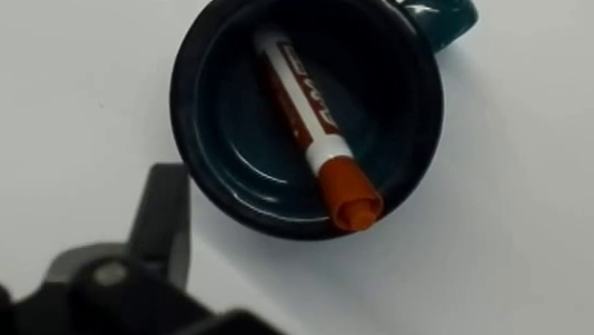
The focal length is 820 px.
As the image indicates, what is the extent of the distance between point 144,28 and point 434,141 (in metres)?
0.16

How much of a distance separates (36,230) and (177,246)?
281mm

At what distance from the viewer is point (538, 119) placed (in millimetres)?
397

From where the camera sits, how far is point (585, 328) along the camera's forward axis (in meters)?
0.40

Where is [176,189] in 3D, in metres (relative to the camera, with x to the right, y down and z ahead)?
(-0.021, 0.004, 0.144)

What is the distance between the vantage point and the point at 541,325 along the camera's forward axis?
40.3 cm

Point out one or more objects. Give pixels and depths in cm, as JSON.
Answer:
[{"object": "marker", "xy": [308, 111], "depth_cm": 32.3}]

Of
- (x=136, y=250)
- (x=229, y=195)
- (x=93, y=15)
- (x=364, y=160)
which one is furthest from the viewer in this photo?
(x=93, y=15)

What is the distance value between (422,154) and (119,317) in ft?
0.70

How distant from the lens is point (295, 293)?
39.9 cm

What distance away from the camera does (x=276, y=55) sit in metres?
0.35

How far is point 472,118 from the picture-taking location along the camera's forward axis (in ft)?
1.30

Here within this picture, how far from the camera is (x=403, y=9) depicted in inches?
12.02

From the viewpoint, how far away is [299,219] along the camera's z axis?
30.5 cm

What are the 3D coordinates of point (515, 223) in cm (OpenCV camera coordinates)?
(10.4, 2.6, 39.9)

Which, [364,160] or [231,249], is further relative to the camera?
[231,249]

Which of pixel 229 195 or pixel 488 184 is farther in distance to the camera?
pixel 488 184

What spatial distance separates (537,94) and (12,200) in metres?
0.26
